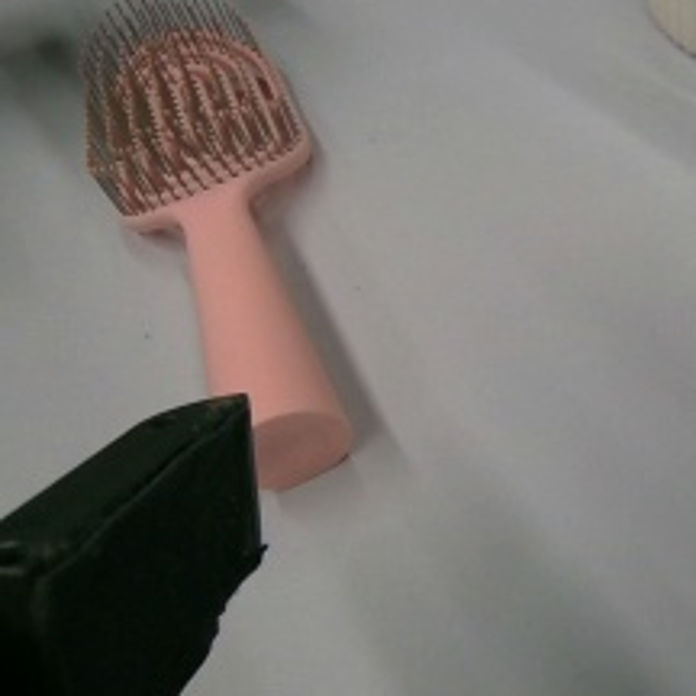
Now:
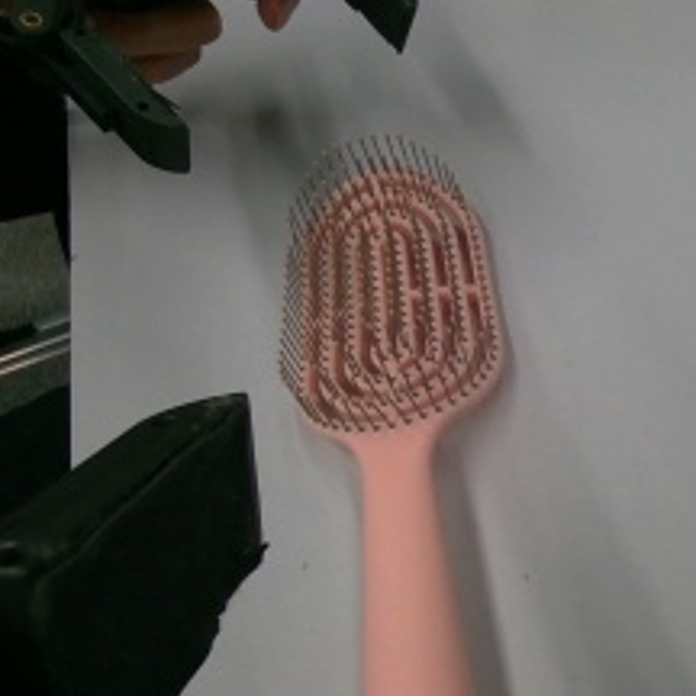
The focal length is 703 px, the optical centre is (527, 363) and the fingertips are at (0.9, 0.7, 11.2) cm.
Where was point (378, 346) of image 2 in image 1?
[186, 149]
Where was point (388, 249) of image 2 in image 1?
[187, 89]
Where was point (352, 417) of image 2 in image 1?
[167, 199]
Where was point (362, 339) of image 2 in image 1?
[171, 148]
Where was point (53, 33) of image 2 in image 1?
out of view
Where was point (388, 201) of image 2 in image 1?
[182, 54]
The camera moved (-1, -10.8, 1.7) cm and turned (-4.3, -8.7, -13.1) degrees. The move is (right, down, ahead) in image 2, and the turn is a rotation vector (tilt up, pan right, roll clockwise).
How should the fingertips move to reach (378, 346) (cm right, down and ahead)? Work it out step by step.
Same point in image 1: (186, 149)
Lens distortion: small
With the camera's turn undone = (186, 149) rotated by (4.3, 8.7, 13.1) degrees = (362, 45)
Disparity in y = 45 − 346 = -301 px
Pixels from centre = 45 − 363 = -318 px
Depth = (focal length × move down − pixels from centre × move ahead) ÷ disparity = (703 × (-10.8) − (-318) × 1.7) ÷ (-301) = (-7592.4 − (-540.6)) ÷ (-301) = -7051.8 ÷ (-301) = 23.4 cm
Right of the camera = (x − centre x) × depth ÷ focal length = (378 − 527) × 23.4 ÷ 703 = -5.0 cm
Down from the camera = (y − centre y) × depth ÷ focal length = (346 − 363) × 23.4 ÷ 703 = -0.6 cm
From the fingertips = (right, down, depth) − fingertips = (-5.0, -0.6, 23.4) − (0.9, 0.7, 11.2) = (-5.9, -1.3, 12.2) cm
Would closing now pinch that exact spot? no
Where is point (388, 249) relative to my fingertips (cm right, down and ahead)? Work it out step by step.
Same point in image 1: (187, 89)
Lens distortion: small
With the camera's turn undone = (187, 89) rotated by (4.3, 8.7, 13.1) degrees = (374, -15)
Disparity in y = -15 − 249 = -264 px
Pixels from centre = -15 − 363 = -378 px
Depth = (focal length × move down − pixels from centre × move ahead) ÷ disparity = (703 × (-10.8) − (-378) × 1.7) ÷ (-264) = (-7592.4 − (-642.6)) ÷ (-264) = -6949.8 ÷ (-264) = 26.3 cm
Right of the camera = (x − centre x) × depth ÷ focal length = (388 − 527) × 26.3 ÷ 703 = -5.2 cm
Down from the camera = (y − centre y) × depth ÷ focal length = (249 − 363) × 26.3 ÷ 703 = -4.3 cm
From the fingertips = (right, down, depth) − fingertips = (-5.2, -4.3, 26.3) − (0.9, 0.7, 11.2) = (-6.1, -5.0, 15.1) cm
Would closing now pinch that exact spot? no
